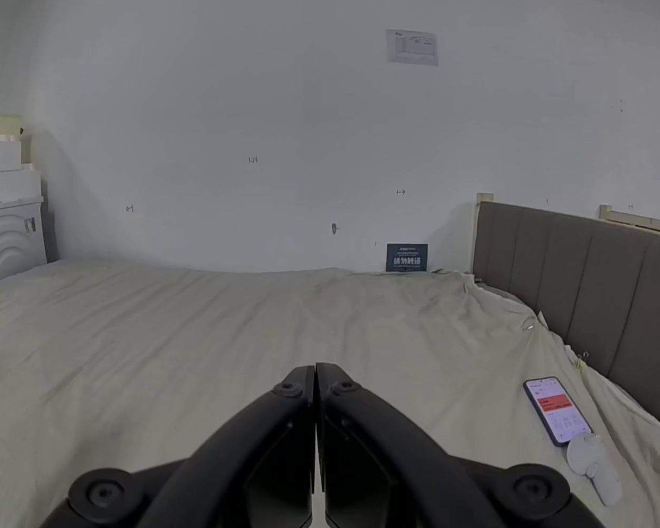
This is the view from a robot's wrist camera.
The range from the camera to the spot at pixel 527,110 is 107 cm.
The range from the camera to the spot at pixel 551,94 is 104 cm.
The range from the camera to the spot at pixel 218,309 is 82 cm.
